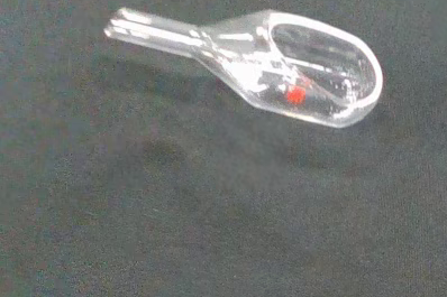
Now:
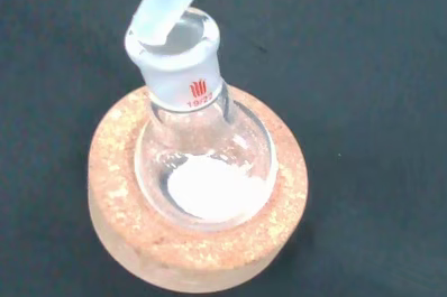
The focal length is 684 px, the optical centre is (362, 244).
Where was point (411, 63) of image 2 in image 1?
[23, 98]
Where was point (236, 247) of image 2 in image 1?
out of view
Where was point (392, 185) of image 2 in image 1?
[5, 274]
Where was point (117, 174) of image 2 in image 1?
out of view
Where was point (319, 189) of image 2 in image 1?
out of view
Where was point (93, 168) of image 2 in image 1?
out of view
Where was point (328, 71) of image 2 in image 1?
out of view
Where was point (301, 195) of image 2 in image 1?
out of view
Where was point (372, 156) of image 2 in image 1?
out of view
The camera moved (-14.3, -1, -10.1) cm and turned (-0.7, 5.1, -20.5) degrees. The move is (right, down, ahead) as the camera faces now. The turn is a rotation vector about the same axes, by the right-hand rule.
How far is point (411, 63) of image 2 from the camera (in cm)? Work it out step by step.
Match in image 1: (23, 98)
Lens distortion: small
With the camera's turn undone = (23, 98) rotated by (0.7, -5.1, 20.5) degrees = (23, -44)
Disparity in x = 23 − 411 = -388 px
Pixels from centre = 23 − 362 = -339 px
Depth = (focal length × move right − pixels from centre × move ahead) / disparity = (684 × (-14.3) − (-339) × (-10.1)) / (-388) = (-9781.2 − 3423.9) / (-388) = -13205.1 / (-388) = 34.0 cm
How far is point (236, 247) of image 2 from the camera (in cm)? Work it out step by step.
Match in image 1: out of view, so can't triangulate
Depth by eye ≈ 24.2 cm
